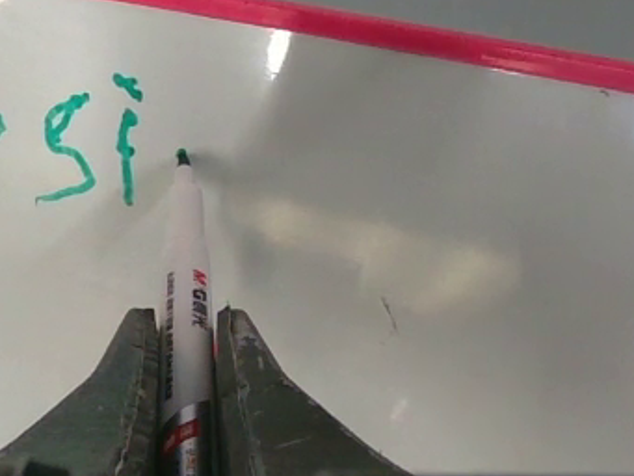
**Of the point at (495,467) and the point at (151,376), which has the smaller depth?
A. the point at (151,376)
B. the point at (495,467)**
A

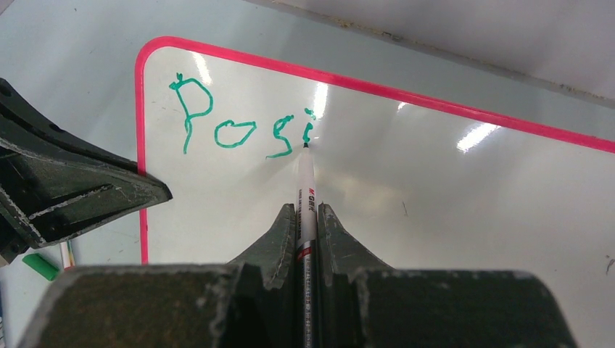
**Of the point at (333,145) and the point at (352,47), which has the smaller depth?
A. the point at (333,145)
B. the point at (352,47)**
A

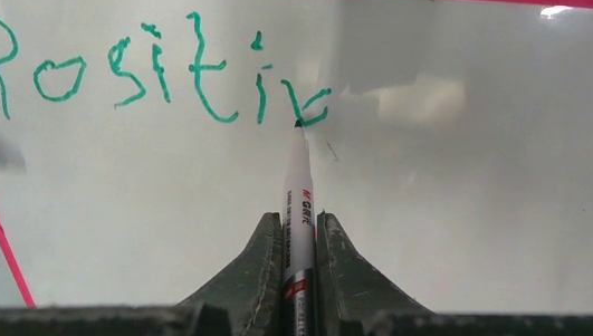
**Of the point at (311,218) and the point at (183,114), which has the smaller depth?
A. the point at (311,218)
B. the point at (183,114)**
A

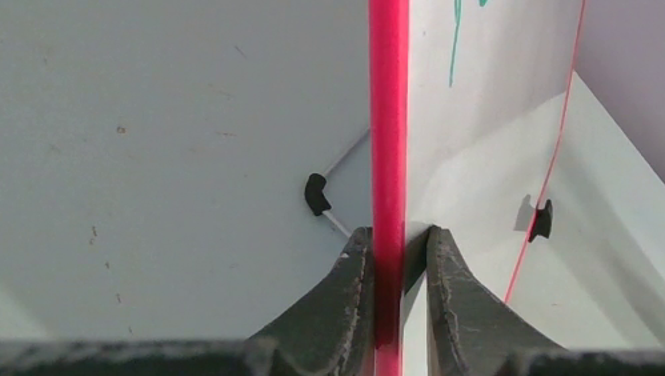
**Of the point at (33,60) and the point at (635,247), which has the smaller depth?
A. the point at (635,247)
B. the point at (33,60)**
B

